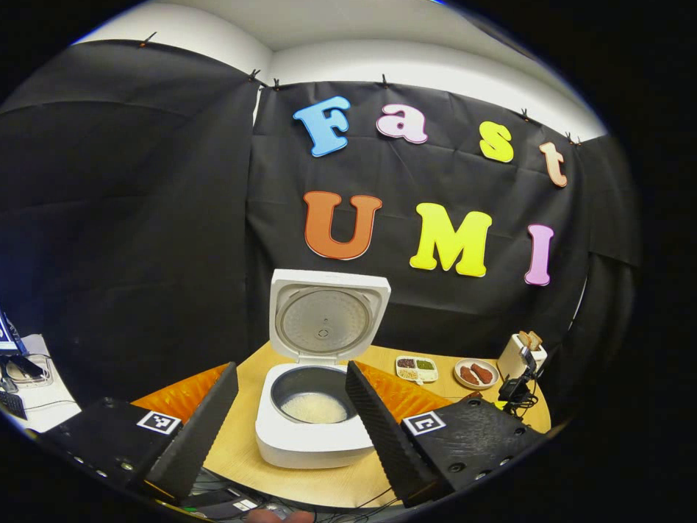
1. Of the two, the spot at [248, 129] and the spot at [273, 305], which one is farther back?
the spot at [248, 129]
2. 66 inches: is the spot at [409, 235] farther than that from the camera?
no
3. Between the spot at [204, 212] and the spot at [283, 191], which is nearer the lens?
the spot at [204, 212]
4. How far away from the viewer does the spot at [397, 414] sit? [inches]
3.2 inches
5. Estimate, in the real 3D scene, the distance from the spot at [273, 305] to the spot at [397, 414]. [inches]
14.8 inches
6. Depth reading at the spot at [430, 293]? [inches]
35.8 inches
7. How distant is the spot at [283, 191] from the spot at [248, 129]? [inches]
15.7 inches
